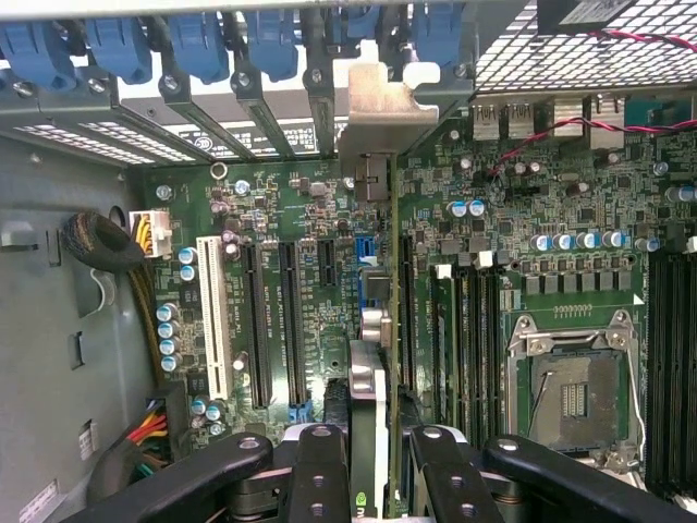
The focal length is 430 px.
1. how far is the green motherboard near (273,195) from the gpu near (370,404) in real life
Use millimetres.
Estimated: 137 mm.
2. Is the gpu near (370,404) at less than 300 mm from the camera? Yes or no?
yes
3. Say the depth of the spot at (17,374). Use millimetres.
The depth is 144 mm.
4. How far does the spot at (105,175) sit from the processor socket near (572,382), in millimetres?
approx 270 mm
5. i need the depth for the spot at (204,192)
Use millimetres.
Approximately 229 mm.
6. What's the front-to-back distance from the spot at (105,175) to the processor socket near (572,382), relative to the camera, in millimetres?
by 39 mm
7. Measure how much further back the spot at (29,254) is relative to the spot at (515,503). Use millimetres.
The gap is 59 mm.
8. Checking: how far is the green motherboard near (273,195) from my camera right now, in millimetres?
231 mm from the camera.
